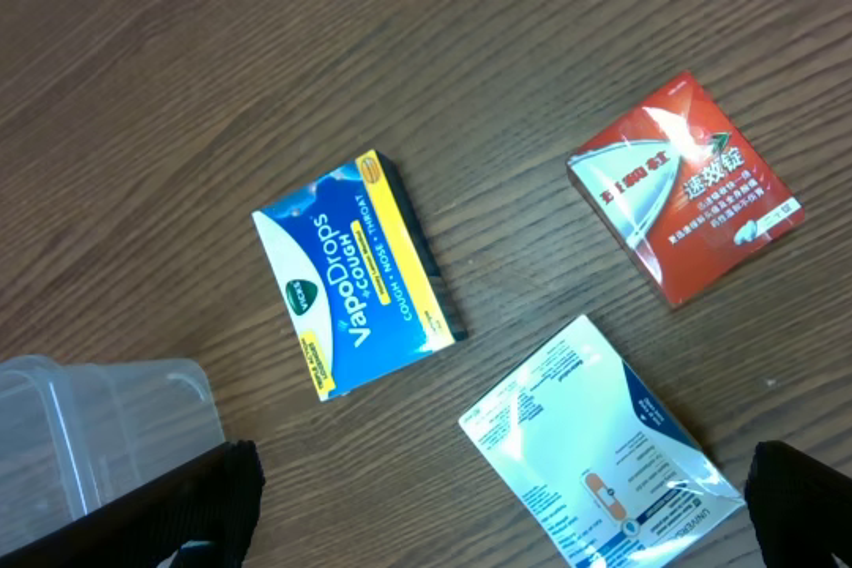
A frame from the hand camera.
### How far forward, along the gripper's axis, is the box at (x=349, y=254) from the tips of the jaws?
(A) 25.3 cm
(B) 17.9 cm
(B) 17.9 cm

### Is the box at (x=349, y=254) to the gripper's left or to its right?
(A) right
(B) left
(B) left

### Is the container at (x=103, y=425) sitting left or right of the fingertips?
(A) right
(B) left
(B) left

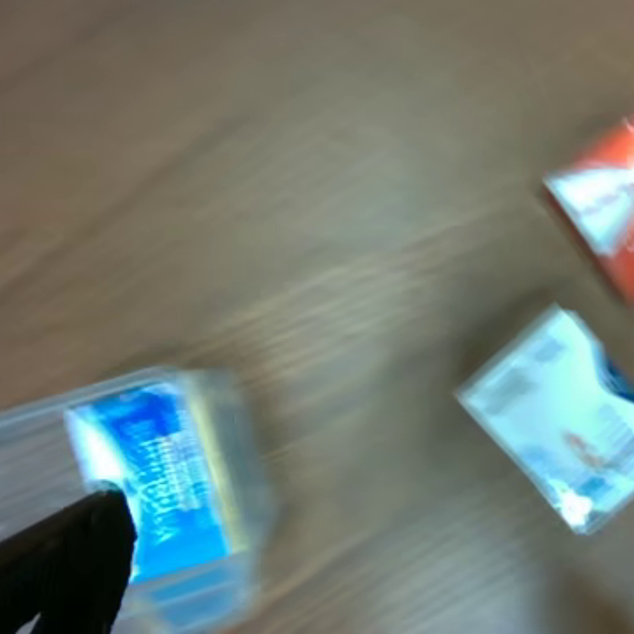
### How far forward, along the gripper's axis, is the white printed packet from the tips of the jaws?
(A) 38.2 cm
(B) 20.9 cm
(B) 20.9 cm

### Is the white printed packet to the gripper's left or to its right?
(A) right
(B) left
(A) right

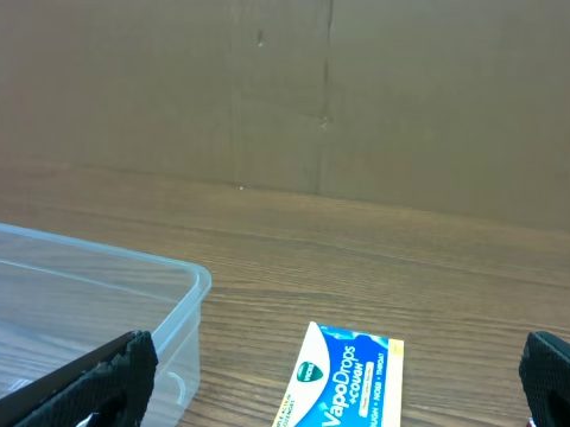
### How far forward, along the gripper's axis, is the container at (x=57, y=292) from the tips of the jaws?
(A) 33.9 cm
(B) 62.9 cm
(C) 116.6 cm
(D) 18.3 cm
(D) 18.3 cm

### Is the container to the gripper's left or to its right?
(A) right
(B) left
(B) left

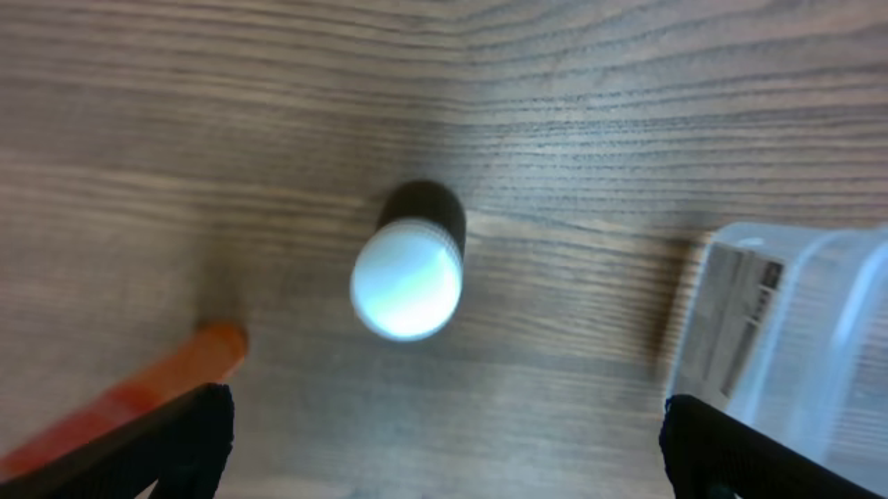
### How far forward, along the gripper's axis, is the container at (x=781, y=358) from the tips of the jaws?
(A) 11.6 cm
(B) 35.3 cm
(C) 20.2 cm
(A) 11.6 cm

### Is the container at (x=781, y=358) to the gripper's left or to its right?
(A) right
(B) left
(A) right

